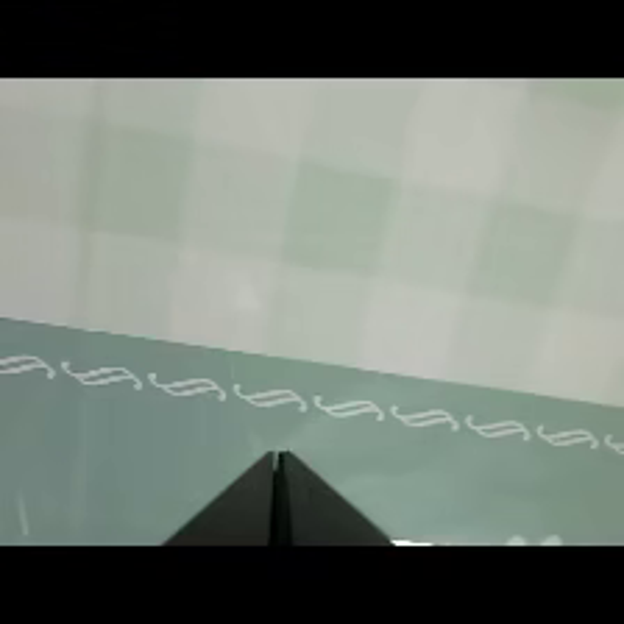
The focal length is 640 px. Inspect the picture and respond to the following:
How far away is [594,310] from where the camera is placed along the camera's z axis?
0.967 feet

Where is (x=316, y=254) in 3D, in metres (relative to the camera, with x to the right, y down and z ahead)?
(0.019, -0.039, 0.272)

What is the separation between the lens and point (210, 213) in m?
0.261

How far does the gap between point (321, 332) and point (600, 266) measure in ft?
0.423

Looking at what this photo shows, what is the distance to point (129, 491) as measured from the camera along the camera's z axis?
30.0 centimetres

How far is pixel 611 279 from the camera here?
29.0 centimetres

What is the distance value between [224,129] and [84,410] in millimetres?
135

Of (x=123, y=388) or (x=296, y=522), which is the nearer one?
(x=296, y=522)

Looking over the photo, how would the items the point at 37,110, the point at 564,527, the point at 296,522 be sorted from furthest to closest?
the point at 564,527 > the point at 37,110 > the point at 296,522

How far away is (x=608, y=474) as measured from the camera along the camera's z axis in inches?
12.84

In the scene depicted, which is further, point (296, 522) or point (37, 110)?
point (37, 110)

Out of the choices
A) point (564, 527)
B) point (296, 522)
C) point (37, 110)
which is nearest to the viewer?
point (296, 522)

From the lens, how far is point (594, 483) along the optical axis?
32.7cm

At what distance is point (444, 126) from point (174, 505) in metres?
0.208

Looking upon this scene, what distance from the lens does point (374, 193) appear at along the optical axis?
266mm

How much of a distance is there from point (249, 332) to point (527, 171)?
136mm

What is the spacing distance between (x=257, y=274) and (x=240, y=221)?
24mm

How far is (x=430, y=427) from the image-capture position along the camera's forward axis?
0.306 meters

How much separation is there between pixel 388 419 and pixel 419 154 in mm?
121

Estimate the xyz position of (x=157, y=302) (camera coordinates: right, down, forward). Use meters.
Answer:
(-0.048, -0.019, 0.271)

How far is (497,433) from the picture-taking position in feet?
1.024

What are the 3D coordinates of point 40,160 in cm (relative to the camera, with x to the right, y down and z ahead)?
(-8.9, -7.2, 24.6)
